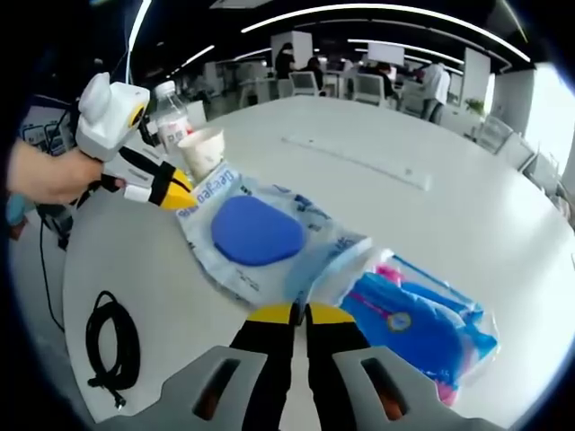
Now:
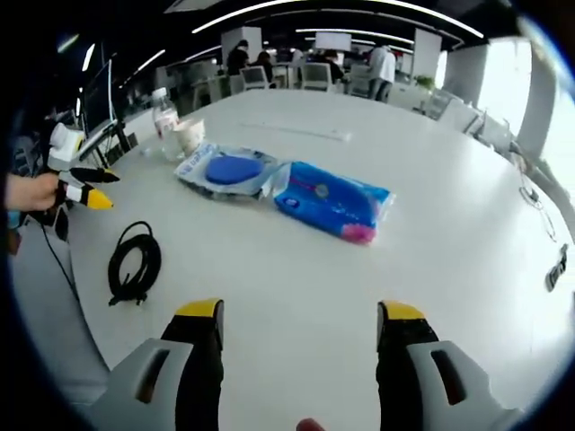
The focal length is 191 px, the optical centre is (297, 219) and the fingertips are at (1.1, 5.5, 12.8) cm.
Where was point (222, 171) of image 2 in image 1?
[236, 235]
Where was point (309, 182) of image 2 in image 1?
[382, 305]
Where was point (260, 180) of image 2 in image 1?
[300, 273]
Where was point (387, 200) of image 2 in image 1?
[491, 354]
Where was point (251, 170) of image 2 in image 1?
[285, 242]
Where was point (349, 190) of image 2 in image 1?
[442, 328]
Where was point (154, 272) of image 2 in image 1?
[133, 371]
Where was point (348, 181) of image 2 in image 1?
[442, 313]
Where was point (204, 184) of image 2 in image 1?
[204, 256]
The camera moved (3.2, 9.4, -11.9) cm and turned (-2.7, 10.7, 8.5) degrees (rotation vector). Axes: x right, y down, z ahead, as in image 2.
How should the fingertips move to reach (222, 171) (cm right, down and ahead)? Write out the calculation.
In image 1: (236, 235)
Lens distortion: too large to triangulate
Depth by eye ≈ 28.9 cm
Right of the camera ≈ -12.4 cm
Down from the camera ≈ -7.9 cm
From the fingertips = (right, down, depth) - fingertips = (-12.4, -7.9, 28.9) - (1.1, 5.5, 12.8) = (-13.5, -13.4, 16.1) cm
Would closing now pinch that exact spot? no
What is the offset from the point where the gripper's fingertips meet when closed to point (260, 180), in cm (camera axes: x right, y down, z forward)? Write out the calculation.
In image 1: (300, 273)
Lens distortion: small
With the camera's turn undone = (300, 273) rotated by (2.7, -10.7, -8.5) degrees = (272, 266)
Parallax in y = 266 - 180 = 86 px
Pixels from centre = 266 - 219 = 47 px
Depth = (focal length · move down - pixels from centre · move ahead) / parallax = (191 · 9.4 - 47 · (-11.9)) / 86 = (1795.4 - (-559.3)) / 86 = 2354.7 / 86 = 27.4 cm
Right of the camera ≈ -5.4 cm
Down from the camera ≈ -5.8 cm
From the fingertips = (right, down, depth) - fingertips = (-5.4, -5.8, 27.4) - (1.1, 5.5, 12.8) = (-6.5, -11.3, 14.6) cm
Would closing now pinch that exact spot? no
